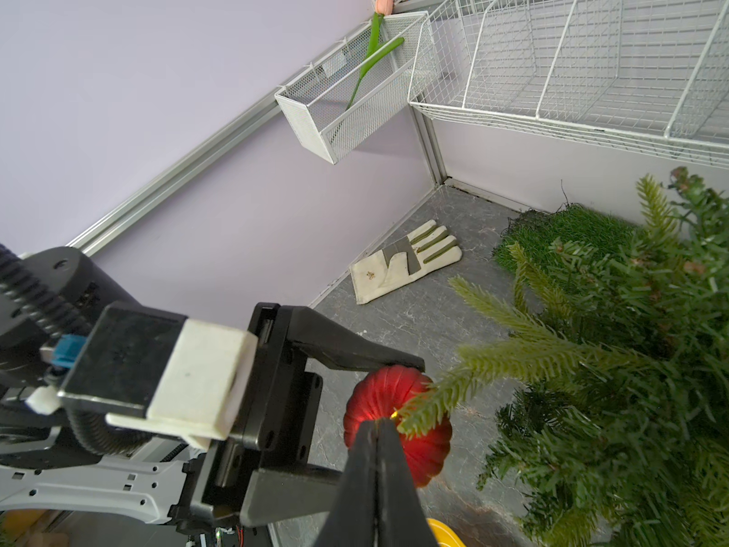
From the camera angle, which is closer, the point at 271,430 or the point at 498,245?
the point at 271,430

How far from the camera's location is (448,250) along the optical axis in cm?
66.4

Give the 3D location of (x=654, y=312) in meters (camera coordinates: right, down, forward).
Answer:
(0.153, 0.019, 0.158)

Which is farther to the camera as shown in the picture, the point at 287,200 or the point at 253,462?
the point at 287,200

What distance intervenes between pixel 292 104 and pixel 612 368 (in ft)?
1.724

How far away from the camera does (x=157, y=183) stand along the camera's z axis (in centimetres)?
52.3

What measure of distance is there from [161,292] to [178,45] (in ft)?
1.315

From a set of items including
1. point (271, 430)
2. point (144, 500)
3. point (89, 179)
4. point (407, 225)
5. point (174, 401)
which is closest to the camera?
point (174, 401)

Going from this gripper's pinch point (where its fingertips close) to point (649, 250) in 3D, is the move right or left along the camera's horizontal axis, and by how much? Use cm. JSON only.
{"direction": "right", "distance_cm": 13.7}

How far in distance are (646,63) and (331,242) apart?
59.9 centimetres

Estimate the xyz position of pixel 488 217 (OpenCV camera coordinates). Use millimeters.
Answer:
(281, -119, 681)

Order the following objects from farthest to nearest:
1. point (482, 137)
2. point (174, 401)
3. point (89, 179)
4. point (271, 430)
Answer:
1. point (482, 137)
2. point (89, 179)
3. point (271, 430)
4. point (174, 401)

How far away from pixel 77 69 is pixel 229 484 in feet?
1.988

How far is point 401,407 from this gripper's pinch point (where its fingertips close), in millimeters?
41

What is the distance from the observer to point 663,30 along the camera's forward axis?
313 mm

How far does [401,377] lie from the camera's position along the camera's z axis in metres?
0.147

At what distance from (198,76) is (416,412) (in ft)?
1.961

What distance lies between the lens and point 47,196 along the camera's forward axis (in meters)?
0.476

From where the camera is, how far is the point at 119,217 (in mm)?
521

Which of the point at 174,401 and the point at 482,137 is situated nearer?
the point at 174,401

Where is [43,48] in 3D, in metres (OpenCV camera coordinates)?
(-0.432, -0.283, 0.418)

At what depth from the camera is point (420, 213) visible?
789 millimetres

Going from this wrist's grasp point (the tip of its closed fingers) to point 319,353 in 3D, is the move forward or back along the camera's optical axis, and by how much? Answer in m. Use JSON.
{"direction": "forward", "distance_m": 0.072}

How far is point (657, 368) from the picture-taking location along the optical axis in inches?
5.70

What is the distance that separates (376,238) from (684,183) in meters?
0.702

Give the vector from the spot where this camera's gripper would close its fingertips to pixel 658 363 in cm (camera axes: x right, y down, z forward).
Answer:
(13.8, -0.8, 4.8)

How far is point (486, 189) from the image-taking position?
0.728 m
